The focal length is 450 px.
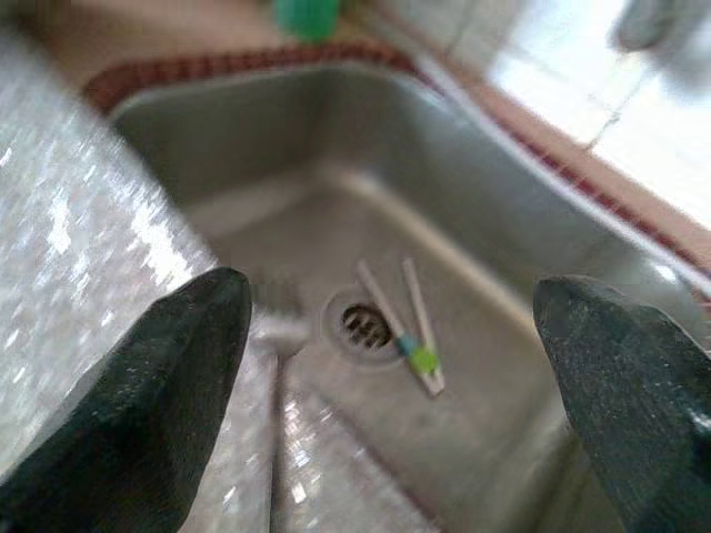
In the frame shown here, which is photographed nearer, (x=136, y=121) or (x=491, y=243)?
(x=136, y=121)

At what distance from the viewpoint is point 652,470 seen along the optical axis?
0.209 feet

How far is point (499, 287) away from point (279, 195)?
24.7 cm

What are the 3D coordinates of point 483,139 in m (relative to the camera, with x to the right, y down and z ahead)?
(0.119, -0.113, 0.412)

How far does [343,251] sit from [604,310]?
0.392m

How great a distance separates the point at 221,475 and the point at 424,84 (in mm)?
402

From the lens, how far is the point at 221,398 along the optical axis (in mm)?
83

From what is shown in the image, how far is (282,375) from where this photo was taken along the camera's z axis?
16.0cm

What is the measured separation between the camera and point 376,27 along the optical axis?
0.474 m

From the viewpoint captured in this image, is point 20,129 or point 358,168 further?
point 358,168

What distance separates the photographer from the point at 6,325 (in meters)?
0.144

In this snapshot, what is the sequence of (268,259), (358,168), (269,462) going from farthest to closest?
1. (358,168)
2. (268,259)
3. (269,462)

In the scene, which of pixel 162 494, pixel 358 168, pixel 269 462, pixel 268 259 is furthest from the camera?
pixel 358 168

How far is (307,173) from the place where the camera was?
48.6cm

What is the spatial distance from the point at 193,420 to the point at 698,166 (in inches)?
18.38

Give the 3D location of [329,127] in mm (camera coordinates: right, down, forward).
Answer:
(-26, -139, 463)

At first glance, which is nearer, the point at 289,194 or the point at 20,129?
the point at 20,129

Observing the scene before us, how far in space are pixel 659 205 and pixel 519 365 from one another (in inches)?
7.56

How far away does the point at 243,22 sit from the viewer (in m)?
0.387

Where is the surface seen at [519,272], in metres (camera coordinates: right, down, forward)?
(0.163, 0.011, 0.441)

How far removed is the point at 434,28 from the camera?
49.1 centimetres

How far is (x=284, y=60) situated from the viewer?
379 mm

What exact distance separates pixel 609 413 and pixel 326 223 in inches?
16.55
